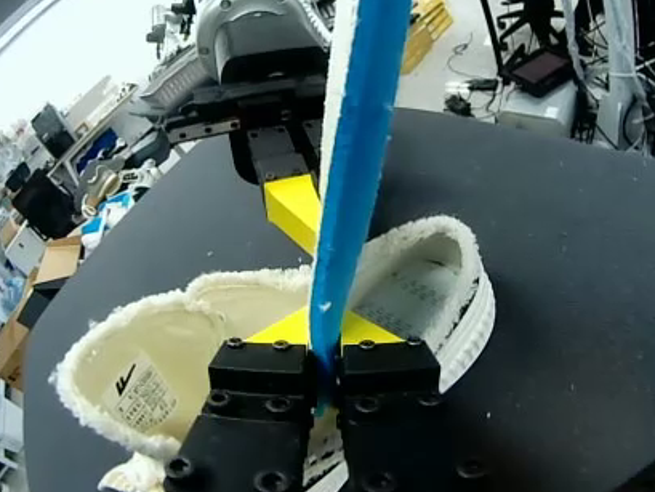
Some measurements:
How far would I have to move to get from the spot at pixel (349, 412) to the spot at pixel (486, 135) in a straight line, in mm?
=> 256 millimetres
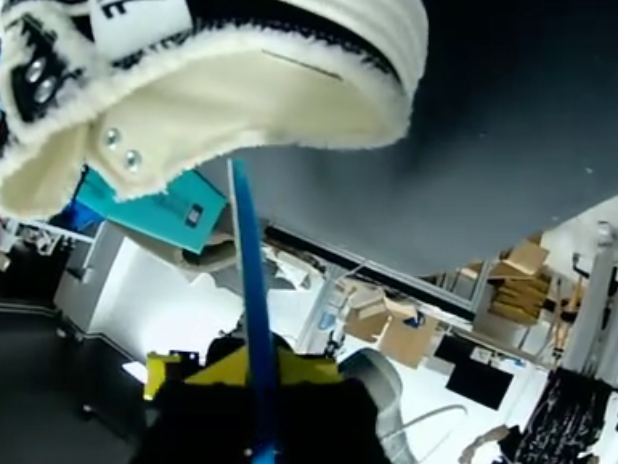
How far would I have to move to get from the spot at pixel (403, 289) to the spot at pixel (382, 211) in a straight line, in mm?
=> 1036 millimetres
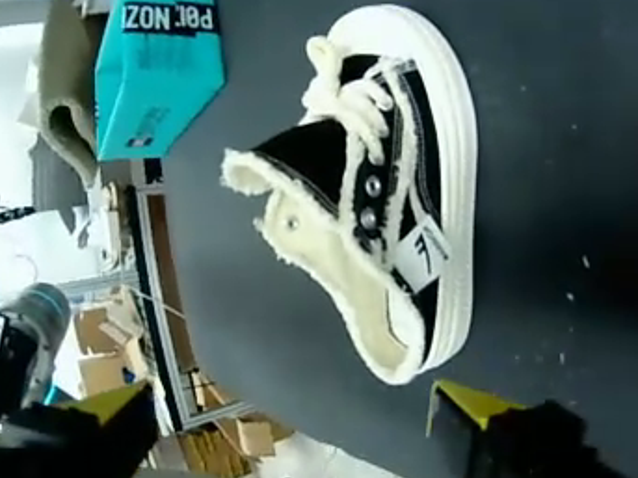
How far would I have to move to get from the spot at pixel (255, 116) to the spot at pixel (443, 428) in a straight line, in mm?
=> 427 millimetres
